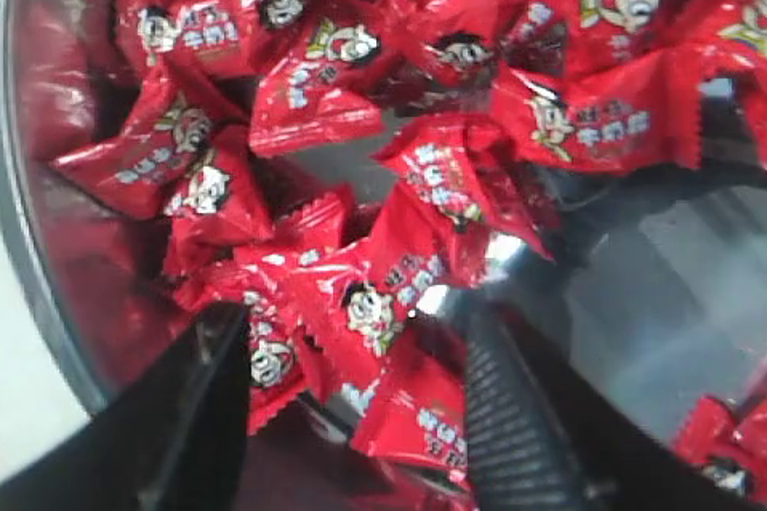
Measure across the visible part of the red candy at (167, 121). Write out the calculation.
Real size ≈ 3.6 cm
Edges: (97, 197), (206, 80)
Apparent size = √((206 − 97)² + (197 − 80)²) = 160 px
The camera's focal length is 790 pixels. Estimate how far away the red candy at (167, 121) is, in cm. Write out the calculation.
Distance from the camera = focal length × real size / apparent size = 790 × 3.6 / 160 = 17.8 cm
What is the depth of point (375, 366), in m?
0.170
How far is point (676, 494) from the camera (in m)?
0.071
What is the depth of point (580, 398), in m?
0.088
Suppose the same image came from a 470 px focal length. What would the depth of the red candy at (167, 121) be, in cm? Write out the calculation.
Distance from the camera = focal length × real size / apparent size = 470 × 3.6 / 160 = 10.6 cm
